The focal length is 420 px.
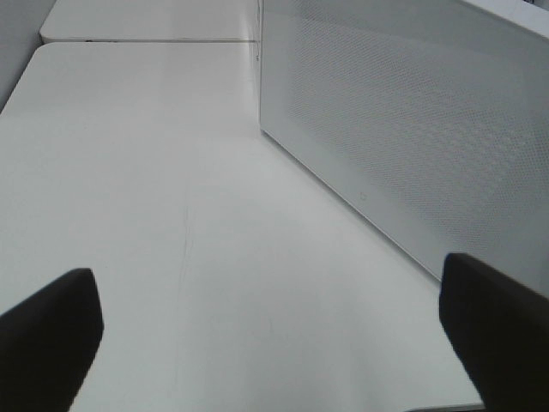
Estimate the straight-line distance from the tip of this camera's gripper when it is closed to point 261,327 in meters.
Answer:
0.277

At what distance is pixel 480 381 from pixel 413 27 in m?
0.267

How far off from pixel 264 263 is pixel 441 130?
208mm

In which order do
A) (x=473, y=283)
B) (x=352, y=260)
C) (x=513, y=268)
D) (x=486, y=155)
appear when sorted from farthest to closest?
1. (x=352, y=260)
2. (x=513, y=268)
3. (x=486, y=155)
4. (x=473, y=283)

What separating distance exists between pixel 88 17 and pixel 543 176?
0.757 metres

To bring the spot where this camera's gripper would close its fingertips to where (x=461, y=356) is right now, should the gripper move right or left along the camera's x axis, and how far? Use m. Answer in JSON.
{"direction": "right", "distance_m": 0.050}

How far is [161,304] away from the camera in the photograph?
0.394 metres

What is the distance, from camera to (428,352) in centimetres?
37.1

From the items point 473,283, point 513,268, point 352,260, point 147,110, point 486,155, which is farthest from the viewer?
point 147,110

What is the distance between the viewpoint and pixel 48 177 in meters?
0.499

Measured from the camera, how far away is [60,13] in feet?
2.514

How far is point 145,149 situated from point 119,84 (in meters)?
0.153

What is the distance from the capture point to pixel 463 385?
353mm

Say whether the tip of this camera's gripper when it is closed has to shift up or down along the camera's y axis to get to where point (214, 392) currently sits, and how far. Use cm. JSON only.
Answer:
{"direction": "down", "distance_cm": 13.3}

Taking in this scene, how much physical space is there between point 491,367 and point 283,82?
406 millimetres

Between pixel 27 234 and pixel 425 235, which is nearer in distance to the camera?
pixel 425 235

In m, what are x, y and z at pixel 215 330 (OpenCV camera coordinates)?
(-0.051, 0.128, 0.378)

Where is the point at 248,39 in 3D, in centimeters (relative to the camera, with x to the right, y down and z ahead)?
(-4.2, -25.4, 72.7)

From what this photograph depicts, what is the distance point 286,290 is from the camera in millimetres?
407

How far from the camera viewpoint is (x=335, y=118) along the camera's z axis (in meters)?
0.424

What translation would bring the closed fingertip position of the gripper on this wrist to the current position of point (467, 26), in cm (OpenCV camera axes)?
(12.6, -13.6, 15.6)

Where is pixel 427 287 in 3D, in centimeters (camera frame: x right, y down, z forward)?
(15.0, 9.7, 41.4)

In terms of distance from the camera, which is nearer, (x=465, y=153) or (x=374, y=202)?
(x=465, y=153)

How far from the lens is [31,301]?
9.7 cm

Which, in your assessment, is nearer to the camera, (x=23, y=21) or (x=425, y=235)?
(x=425, y=235)

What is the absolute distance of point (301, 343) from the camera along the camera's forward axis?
0.372m

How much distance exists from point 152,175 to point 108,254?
114mm
